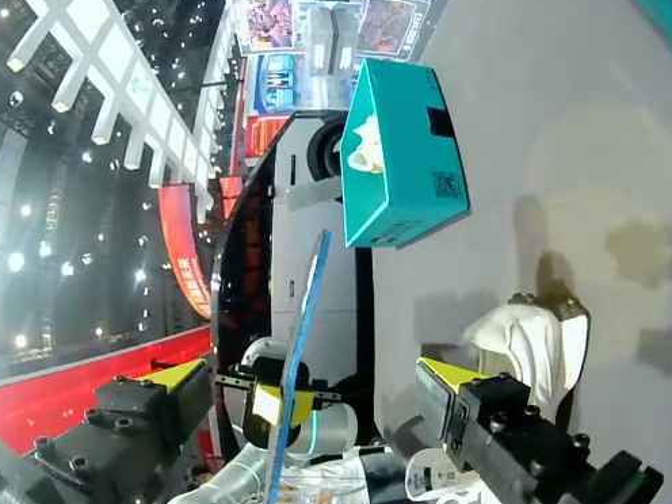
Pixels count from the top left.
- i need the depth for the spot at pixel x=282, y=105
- 6.12 meters
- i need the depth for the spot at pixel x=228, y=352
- 2.58 meters
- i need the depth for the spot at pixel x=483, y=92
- 0.33 meters
